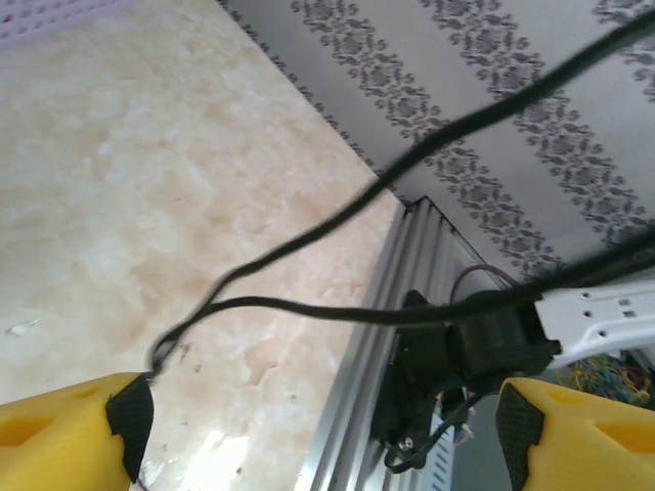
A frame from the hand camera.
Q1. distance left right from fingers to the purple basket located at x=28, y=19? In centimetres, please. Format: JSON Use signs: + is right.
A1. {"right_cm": -21.5}

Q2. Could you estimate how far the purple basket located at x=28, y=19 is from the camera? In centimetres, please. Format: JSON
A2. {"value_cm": 28.9}

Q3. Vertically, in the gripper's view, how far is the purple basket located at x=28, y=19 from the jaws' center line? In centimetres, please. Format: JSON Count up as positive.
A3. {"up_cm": 9.4}

